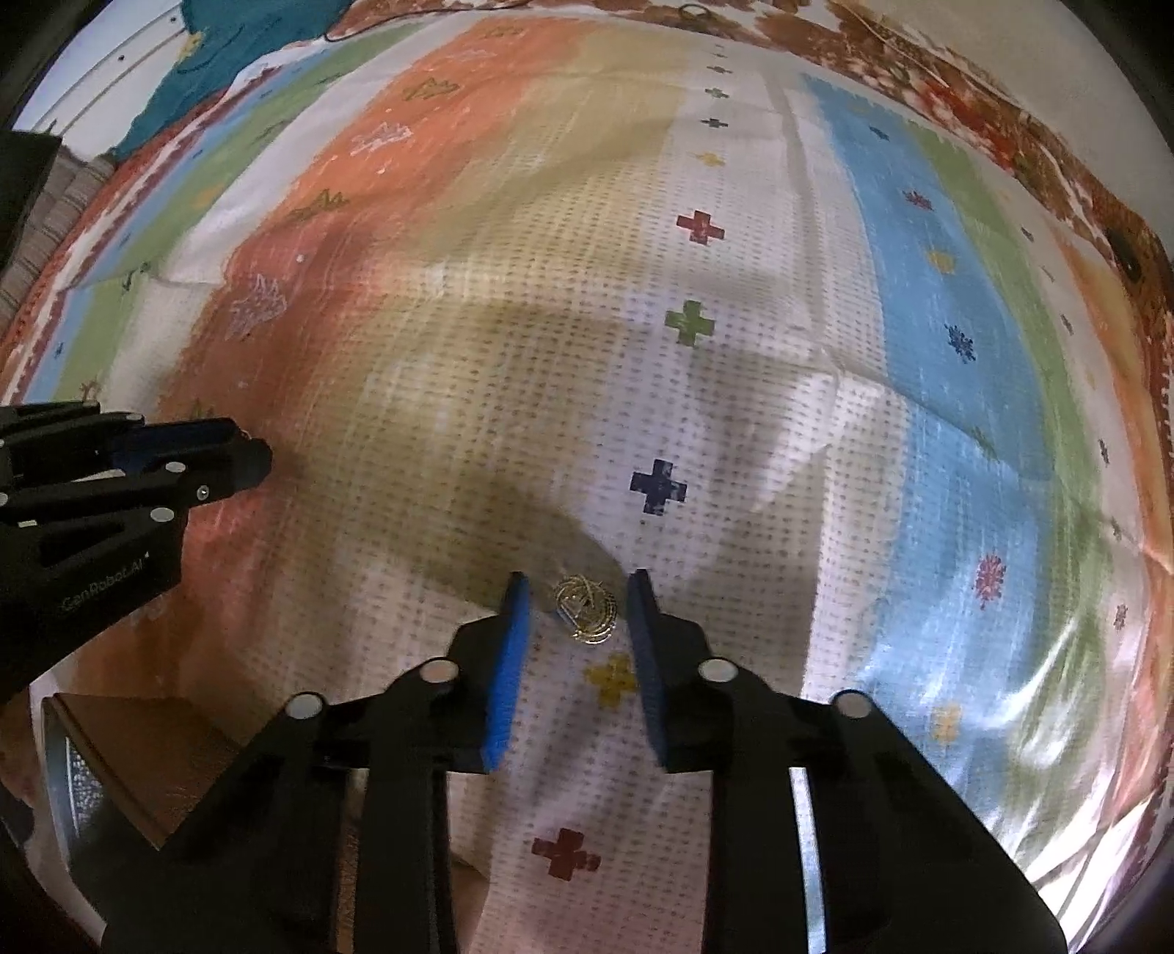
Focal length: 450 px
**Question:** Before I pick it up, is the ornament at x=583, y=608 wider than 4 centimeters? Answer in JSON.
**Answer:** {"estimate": false}

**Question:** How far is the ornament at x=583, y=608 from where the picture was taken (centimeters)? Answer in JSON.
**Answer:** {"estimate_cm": 12.0}

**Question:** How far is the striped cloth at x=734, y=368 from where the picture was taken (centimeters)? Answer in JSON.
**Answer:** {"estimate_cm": 13.9}

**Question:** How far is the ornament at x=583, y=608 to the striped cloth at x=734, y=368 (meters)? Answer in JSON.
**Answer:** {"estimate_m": 0.089}

